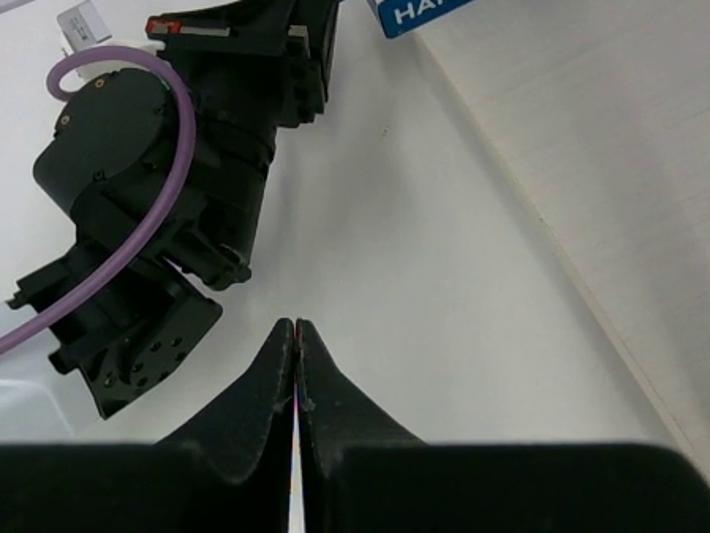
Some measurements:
If you measured straight from point x=538, y=332 to the shelf at x=619, y=136 with a ruler, what would you get, in cm? Answer in a sentence.
Answer: Point x=538, y=332 and the shelf at x=619, y=136 are 11.3 centimeters apart.
Find the distance between point x=22, y=438 and point x=97, y=522. Report lengths in cm. Answer in a sentence.
Answer: The distance of point x=22, y=438 from point x=97, y=522 is about 26.8 centimeters.
Check whether the distance from the camera to the shelf at x=619, y=136 is below 24 centimeters. (yes/no)
Answer: No
Of point x=22, y=438 and point x=350, y=264, is the latter farther from the camera? (yes/no)
Answer: Yes
